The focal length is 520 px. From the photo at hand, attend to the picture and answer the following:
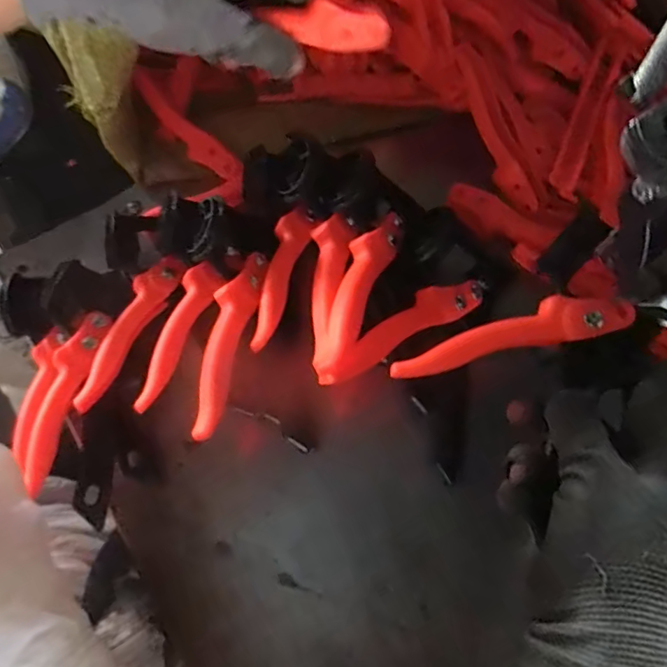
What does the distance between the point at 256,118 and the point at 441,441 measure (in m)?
0.288

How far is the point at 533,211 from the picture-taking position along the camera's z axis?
1.210ft

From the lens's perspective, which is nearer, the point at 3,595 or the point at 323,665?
the point at 3,595

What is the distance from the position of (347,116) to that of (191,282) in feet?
0.610

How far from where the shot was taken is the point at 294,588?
0.322m

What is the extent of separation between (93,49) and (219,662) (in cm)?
38.6

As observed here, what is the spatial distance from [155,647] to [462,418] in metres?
0.228

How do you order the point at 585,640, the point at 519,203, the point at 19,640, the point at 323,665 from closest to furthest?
the point at 19,640 < the point at 585,640 < the point at 323,665 < the point at 519,203

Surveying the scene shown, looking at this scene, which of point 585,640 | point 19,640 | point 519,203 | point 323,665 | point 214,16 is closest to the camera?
point 19,640

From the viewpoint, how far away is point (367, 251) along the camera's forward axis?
31.8 centimetres

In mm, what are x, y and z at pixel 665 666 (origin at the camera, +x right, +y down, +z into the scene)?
(124, 125, 193)

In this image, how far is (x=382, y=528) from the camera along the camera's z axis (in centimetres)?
32.7

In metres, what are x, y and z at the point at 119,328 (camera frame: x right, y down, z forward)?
(-0.138, -0.003, 0.333)

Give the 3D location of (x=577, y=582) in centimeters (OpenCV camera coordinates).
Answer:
(9.5, 9.7, 20.2)

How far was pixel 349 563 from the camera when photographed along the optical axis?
323 mm

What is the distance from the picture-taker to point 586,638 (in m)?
0.196

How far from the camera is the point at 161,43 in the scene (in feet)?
0.820

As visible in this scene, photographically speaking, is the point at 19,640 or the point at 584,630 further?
the point at 584,630

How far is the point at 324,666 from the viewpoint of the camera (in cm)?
30.8

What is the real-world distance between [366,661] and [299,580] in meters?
0.059

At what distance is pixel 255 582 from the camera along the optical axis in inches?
12.79

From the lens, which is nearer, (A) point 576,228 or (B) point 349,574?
(A) point 576,228

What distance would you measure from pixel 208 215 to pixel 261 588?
23.6 centimetres
